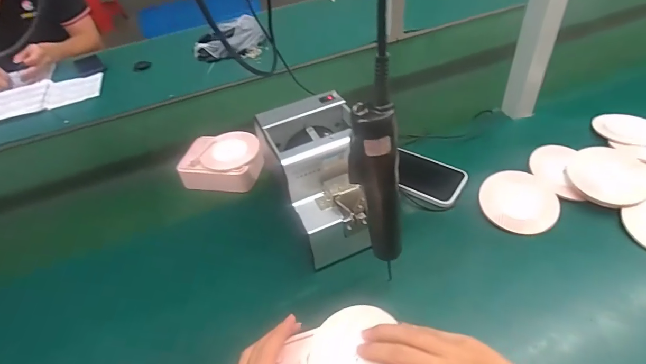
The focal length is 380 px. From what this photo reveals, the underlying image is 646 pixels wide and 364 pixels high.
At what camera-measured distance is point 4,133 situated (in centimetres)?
83.5

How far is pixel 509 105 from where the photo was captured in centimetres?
67.3

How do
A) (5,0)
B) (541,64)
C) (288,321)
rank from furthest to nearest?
1. (5,0)
2. (541,64)
3. (288,321)

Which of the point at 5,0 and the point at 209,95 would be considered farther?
the point at 5,0

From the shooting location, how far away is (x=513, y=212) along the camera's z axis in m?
0.523

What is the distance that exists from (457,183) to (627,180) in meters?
0.218

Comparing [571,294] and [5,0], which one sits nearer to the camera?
[571,294]

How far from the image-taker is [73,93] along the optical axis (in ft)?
3.032

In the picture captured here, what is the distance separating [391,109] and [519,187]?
33.4cm

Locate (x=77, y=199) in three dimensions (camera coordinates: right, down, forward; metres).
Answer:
(-0.404, 0.028, 0.632)

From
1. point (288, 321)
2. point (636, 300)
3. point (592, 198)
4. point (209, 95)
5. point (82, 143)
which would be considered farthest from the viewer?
point (82, 143)

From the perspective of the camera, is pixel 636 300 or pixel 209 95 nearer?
pixel 636 300

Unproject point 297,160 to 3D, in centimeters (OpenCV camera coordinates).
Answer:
(-3.0, -2.6, 45.4)

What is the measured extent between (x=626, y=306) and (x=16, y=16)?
1.483 metres

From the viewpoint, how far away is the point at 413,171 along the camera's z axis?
577 millimetres

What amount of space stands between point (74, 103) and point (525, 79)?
95.4 centimetres

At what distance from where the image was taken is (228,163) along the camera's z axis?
63.8 centimetres

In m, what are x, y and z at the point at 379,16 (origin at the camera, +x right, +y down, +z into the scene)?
(0.039, -0.114, 0.265)

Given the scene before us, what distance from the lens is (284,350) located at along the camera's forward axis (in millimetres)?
392

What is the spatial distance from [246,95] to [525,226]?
678mm

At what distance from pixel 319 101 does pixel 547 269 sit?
0.366 m

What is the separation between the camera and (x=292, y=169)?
1.496ft

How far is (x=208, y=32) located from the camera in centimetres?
104.9
